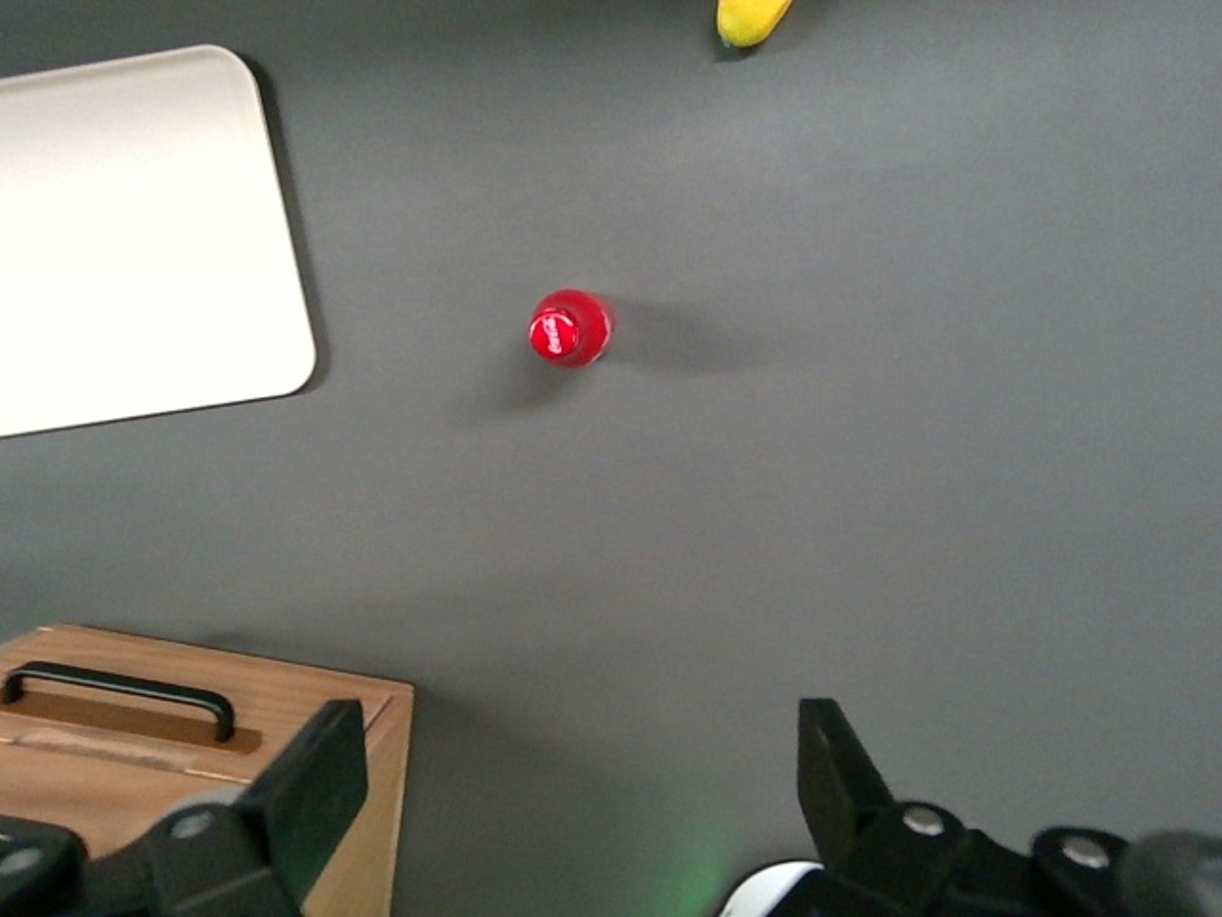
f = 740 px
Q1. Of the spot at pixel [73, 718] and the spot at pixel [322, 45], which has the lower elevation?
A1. spot at pixel [322, 45]

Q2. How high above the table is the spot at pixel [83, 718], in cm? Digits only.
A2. 12.5

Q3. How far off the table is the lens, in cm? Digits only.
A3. 59.1

